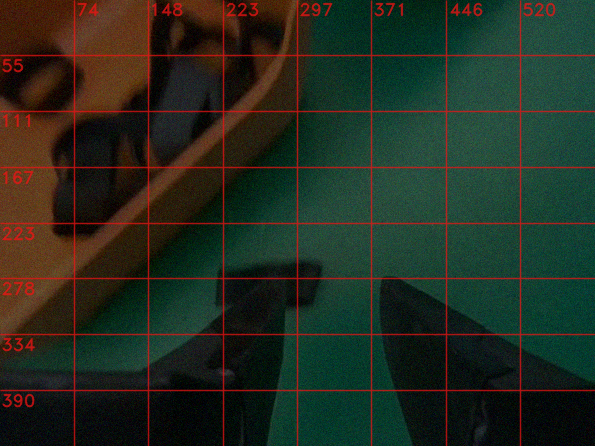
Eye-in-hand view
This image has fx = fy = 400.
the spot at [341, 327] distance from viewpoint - 21.0 cm.
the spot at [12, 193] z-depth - 23.8 cm.
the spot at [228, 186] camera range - 23.0 cm.
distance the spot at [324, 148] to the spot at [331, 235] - 5.0 cm.
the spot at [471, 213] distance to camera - 21.7 cm.
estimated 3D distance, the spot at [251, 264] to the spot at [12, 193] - 15.6 cm.
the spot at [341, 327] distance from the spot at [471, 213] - 9.2 cm.
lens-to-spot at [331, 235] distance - 22.1 cm.
